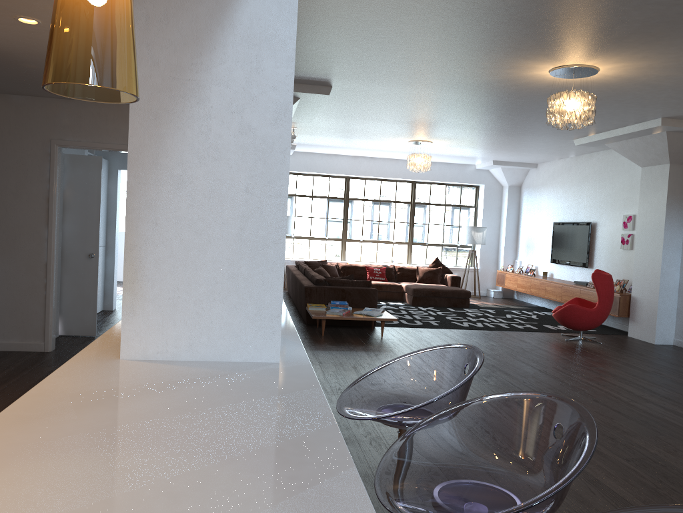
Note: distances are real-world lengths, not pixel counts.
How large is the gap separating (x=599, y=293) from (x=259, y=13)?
279 inches

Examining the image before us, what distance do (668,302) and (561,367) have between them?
115 inches

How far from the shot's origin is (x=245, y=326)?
2296 mm

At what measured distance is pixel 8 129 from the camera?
18.8ft

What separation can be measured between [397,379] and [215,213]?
36.6 inches

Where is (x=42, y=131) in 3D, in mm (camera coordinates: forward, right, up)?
(5783, -2925, 1216)

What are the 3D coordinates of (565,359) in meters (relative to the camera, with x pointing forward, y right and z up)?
(6.95, 2.64, -1.21)

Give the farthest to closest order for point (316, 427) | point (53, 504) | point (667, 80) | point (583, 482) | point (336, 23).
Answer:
point (667, 80), point (336, 23), point (583, 482), point (316, 427), point (53, 504)

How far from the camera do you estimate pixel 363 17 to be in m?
4.48

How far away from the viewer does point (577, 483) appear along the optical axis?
3.42 m

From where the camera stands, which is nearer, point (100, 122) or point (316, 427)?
point (316, 427)

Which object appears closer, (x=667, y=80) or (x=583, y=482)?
(x=583, y=482)

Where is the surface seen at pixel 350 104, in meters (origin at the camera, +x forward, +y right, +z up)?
(7.66, 0.12, 1.97)

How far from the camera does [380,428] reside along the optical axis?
13.7ft

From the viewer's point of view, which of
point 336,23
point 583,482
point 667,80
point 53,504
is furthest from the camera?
point 667,80

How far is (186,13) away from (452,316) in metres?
8.33

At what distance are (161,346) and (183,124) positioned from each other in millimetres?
841

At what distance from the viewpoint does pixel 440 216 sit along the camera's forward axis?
13839mm

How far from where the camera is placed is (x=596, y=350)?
7.65 meters

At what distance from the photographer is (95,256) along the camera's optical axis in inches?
263

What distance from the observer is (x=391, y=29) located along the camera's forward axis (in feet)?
15.5

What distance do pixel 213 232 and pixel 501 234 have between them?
1213 centimetres

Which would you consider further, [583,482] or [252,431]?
[583,482]
